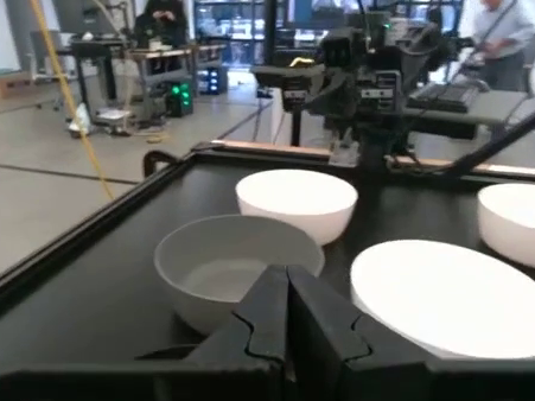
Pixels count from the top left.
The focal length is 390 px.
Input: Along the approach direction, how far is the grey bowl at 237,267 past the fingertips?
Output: 30.8 centimeters.
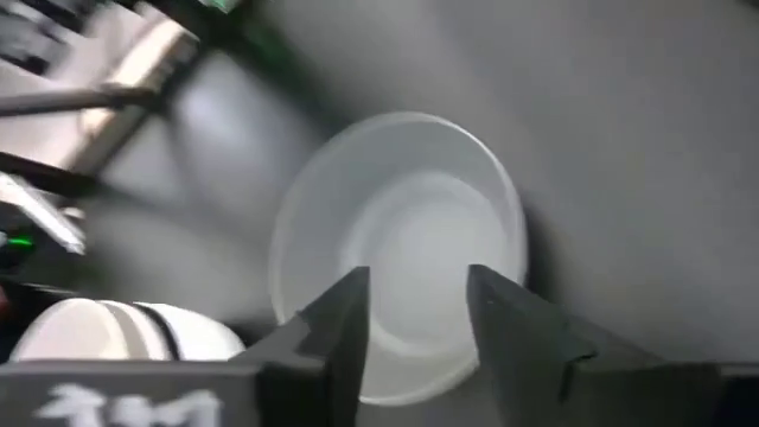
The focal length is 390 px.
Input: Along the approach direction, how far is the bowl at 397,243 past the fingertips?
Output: 15.8 centimeters.
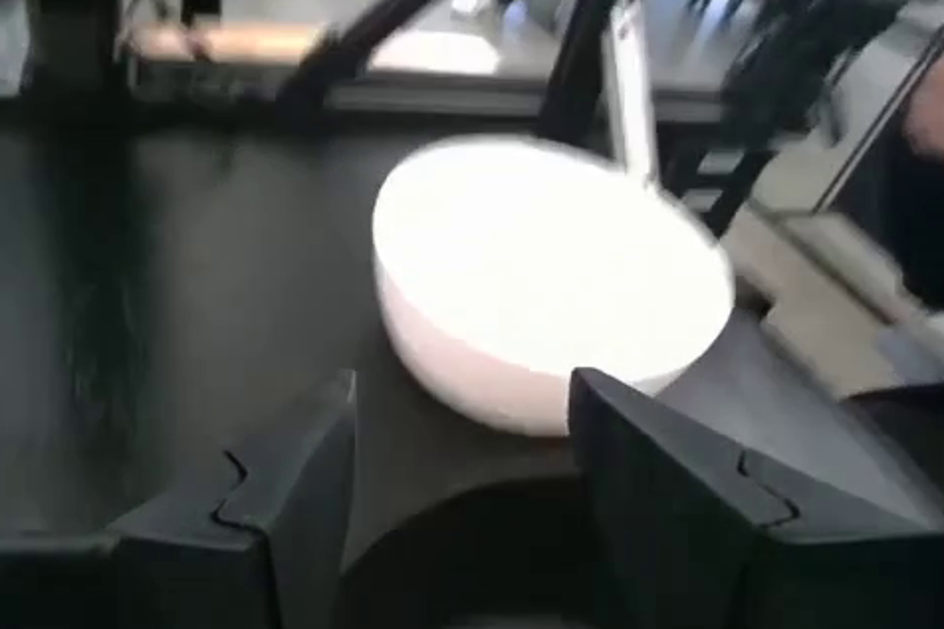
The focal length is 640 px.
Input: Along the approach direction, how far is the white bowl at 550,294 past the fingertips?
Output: 23.2 centimeters.
